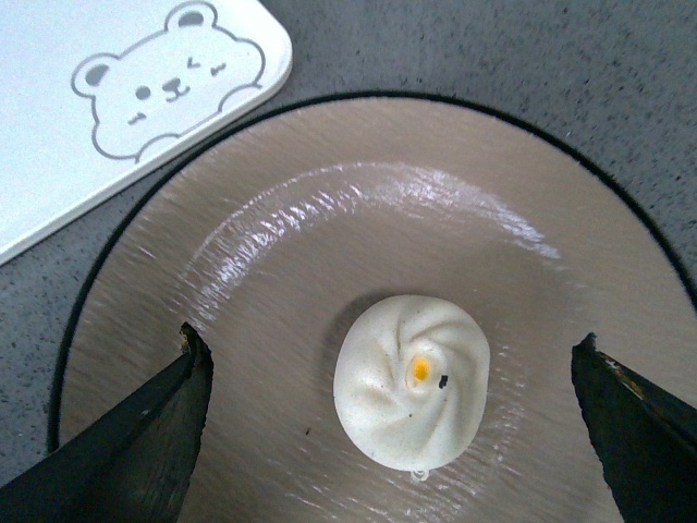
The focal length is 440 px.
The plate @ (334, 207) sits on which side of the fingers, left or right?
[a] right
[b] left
[b]

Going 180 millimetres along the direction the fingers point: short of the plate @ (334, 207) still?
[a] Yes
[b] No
[b]

